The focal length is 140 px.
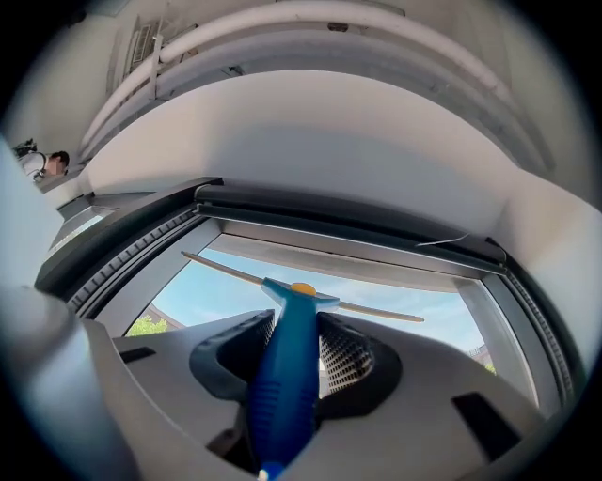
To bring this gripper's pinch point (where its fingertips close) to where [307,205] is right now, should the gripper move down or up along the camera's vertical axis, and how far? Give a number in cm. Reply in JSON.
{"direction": "up", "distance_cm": 11.1}

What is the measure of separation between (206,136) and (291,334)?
0.446 m

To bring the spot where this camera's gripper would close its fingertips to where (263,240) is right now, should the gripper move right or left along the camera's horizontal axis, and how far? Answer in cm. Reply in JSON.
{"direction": "left", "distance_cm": 7.3}

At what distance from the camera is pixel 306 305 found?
10.0 centimetres

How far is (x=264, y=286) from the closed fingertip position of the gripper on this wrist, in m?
0.040

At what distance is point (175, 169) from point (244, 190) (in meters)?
0.328

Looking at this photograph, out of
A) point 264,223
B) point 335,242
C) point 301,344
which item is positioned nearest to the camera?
point 301,344

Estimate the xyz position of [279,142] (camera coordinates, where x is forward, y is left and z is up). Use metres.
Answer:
(0.268, 0.042, 0.217)

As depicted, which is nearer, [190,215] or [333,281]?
[190,215]

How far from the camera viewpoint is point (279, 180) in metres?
0.316

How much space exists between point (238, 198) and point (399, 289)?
16.22 inches

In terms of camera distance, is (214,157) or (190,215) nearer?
(190,215)

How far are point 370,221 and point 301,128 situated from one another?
0.233 meters

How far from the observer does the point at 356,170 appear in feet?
0.901

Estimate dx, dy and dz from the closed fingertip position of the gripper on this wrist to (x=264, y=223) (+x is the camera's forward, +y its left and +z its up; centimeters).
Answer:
(10.7, 4.6, 8.3)

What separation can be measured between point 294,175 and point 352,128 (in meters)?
0.158

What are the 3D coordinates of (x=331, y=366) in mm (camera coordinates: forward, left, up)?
(73, -21, -81)

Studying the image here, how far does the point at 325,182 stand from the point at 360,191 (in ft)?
0.268

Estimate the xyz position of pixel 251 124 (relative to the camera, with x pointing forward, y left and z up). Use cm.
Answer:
(25.2, 10.5, 26.2)

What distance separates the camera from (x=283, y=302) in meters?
0.107

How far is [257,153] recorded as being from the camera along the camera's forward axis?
288mm

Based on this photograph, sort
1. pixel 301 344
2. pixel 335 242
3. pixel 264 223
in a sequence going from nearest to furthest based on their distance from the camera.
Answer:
pixel 301 344 → pixel 264 223 → pixel 335 242

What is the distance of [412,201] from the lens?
282 millimetres

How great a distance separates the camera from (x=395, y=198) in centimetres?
28.8

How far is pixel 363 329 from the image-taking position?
66mm

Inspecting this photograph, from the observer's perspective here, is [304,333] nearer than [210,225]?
Yes

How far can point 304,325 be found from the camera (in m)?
0.084
